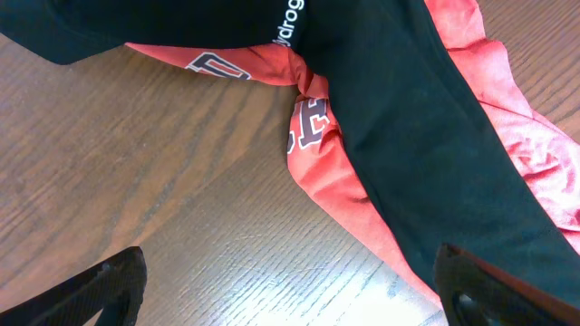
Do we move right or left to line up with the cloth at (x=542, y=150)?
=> Right
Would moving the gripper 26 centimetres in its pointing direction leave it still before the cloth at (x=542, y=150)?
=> No
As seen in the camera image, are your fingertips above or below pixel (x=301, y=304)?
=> Above
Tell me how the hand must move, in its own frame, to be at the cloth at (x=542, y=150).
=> Right 21.7 centimetres; down 2.4 centimetres; forward 16.1 centimetres
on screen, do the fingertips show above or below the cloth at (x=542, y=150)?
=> Below
